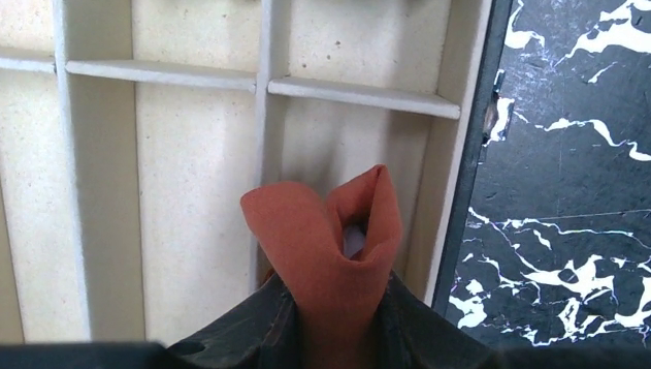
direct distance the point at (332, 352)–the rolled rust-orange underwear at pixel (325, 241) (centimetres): 2.7
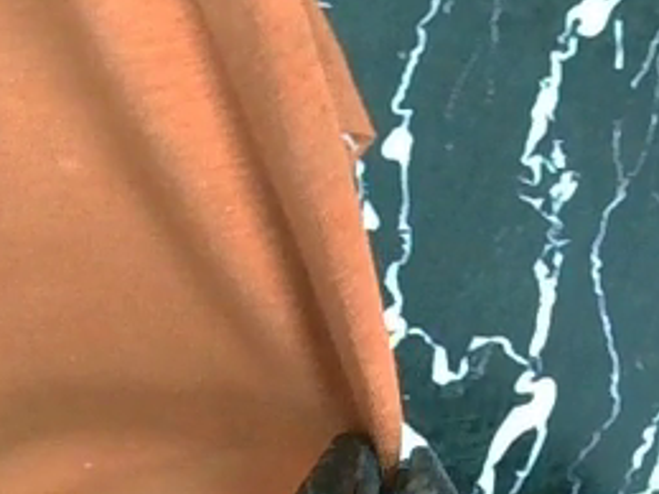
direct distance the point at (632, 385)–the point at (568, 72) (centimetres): 10.3
